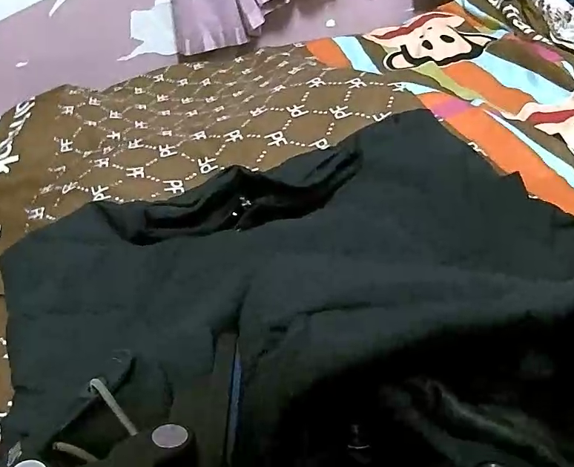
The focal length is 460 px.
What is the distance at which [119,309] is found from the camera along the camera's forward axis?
354 millimetres

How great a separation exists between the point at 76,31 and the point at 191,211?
95.0cm

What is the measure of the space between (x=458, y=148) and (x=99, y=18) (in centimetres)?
103.3

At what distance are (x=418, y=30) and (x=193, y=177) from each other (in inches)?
32.75

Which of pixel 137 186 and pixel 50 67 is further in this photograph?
pixel 50 67

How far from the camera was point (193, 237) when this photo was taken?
0.411m

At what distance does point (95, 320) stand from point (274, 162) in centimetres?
33.7

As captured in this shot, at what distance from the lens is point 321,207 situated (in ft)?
1.457

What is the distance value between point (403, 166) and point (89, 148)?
0.598m

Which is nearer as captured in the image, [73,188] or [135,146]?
[73,188]

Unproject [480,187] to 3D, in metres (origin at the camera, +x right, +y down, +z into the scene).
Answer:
(0.187, -0.044, 0.410)

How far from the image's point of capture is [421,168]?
459 mm

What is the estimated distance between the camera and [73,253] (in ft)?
1.340

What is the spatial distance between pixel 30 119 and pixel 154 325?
77.2 cm

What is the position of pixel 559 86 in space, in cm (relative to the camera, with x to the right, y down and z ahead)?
(55.7, -29.3, 76.8)

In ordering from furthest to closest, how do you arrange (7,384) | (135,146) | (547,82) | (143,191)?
(547,82), (135,146), (143,191), (7,384)

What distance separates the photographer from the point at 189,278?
0.365 m

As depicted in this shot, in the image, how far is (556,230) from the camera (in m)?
0.344

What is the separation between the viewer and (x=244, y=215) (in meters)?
0.436

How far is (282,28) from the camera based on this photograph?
1.210 meters

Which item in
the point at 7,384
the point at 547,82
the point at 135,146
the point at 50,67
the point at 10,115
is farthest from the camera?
the point at 50,67

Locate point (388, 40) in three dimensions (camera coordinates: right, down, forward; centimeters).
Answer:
(27.0, -50.0, 109.3)
